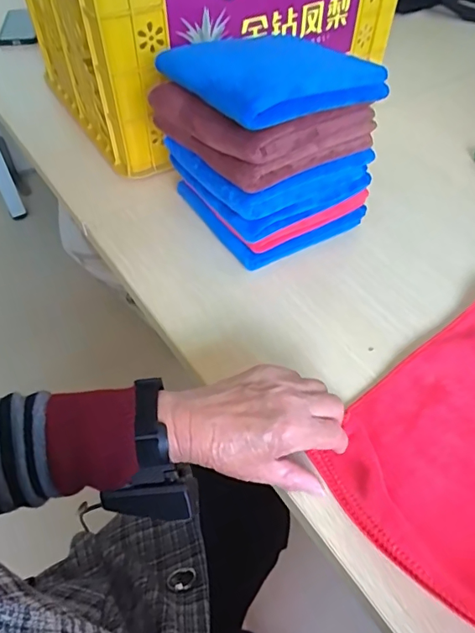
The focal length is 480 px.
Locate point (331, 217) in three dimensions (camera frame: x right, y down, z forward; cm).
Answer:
(11.0, -11.6, 56.2)

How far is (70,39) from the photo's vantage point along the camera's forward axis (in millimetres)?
693

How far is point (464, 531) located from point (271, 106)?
1.212ft

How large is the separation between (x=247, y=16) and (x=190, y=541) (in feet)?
2.024

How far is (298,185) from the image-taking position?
491mm

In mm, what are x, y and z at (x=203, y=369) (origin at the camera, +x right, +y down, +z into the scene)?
(-34, 53, 473)

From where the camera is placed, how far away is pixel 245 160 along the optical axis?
1.464ft

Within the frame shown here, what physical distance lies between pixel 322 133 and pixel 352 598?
1.004 m

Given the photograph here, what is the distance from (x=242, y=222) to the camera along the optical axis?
0.496 m

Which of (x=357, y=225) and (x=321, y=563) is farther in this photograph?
(x=321, y=563)

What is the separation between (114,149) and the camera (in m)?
0.695

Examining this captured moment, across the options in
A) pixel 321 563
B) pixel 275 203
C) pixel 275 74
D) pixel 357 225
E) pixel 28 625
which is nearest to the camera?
pixel 28 625

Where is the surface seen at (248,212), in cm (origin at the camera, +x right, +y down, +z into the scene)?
(1.1, -10.3, 47.5)

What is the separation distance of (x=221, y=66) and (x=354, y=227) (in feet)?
0.824

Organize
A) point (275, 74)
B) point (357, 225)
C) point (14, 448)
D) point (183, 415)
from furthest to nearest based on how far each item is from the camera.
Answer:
point (357, 225)
point (275, 74)
point (183, 415)
point (14, 448)

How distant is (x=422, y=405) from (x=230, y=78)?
340 millimetres

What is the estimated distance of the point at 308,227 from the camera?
0.547 meters

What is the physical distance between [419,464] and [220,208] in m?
0.328

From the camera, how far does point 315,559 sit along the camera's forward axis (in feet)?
3.723

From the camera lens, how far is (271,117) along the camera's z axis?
0.414m

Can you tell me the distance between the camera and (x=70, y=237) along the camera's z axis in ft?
4.996

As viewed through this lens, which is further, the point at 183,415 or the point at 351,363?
the point at 351,363

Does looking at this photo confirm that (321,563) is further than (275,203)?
Yes
